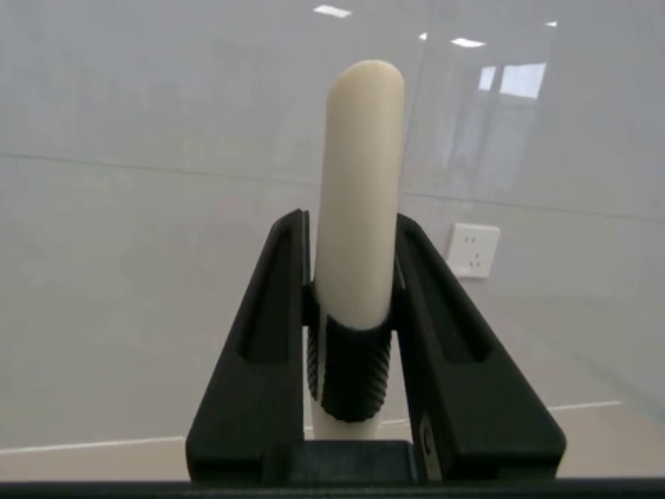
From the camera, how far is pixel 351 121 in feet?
0.265

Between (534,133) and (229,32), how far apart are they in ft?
1.519

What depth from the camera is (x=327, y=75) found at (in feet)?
1.808

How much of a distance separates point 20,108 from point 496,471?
54.5 centimetres

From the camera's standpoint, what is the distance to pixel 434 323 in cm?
8.2

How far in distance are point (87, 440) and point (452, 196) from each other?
0.602 metres

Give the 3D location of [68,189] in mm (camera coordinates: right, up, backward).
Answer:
(-289, 66, -488)

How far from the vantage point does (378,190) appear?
0.081m

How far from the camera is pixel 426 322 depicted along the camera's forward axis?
80mm

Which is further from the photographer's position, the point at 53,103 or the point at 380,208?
the point at 53,103

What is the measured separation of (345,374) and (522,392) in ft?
0.113

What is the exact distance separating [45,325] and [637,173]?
0.921 metres

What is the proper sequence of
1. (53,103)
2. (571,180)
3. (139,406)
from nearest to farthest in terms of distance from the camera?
1. (53,103)
2. (139,406)
3. (571,180)

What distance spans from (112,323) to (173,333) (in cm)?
7.4

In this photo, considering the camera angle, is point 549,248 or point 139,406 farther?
point 549,248

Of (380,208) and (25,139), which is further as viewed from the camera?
(25,139)

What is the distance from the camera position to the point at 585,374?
950 mm

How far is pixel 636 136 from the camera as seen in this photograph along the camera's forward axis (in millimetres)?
759

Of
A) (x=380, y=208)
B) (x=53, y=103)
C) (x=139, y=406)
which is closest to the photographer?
(x=380, y=208)

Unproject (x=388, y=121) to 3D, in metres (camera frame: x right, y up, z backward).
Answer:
(0.010, 0.022, -0.081)

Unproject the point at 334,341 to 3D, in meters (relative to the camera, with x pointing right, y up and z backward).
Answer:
(0.000, -0.018, -0.088)

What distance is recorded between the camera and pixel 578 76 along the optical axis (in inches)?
26.71

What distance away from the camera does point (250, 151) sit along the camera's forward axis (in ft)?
1.804
